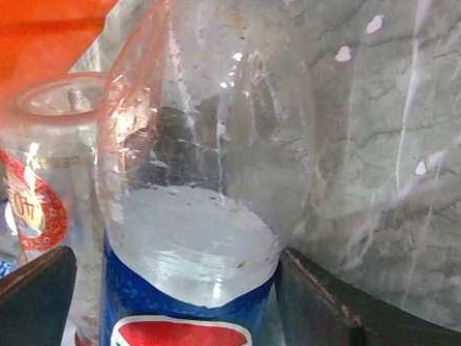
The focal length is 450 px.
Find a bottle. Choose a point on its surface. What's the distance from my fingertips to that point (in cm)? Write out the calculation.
Where the fingertips would meet: pixel (175, 256), depth ≈ 14.9 cm
Bottle: pixel (208, 124), depth ≈ 10.7 cm
Ahead = object depth − fingertip depth = 10.7 − 14.9 = -4.2 cm
Right of the fingertips ≈ 0.9 cm
Down from the fingertips ≈ -3.6 cm
Distance = √(ahead² + right² + down²) = √((-4.2)² + 0.9² + (-3.6)²) = 5.6 cm
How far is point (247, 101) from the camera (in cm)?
10.7
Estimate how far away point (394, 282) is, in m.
0.123
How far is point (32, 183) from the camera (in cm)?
14.7
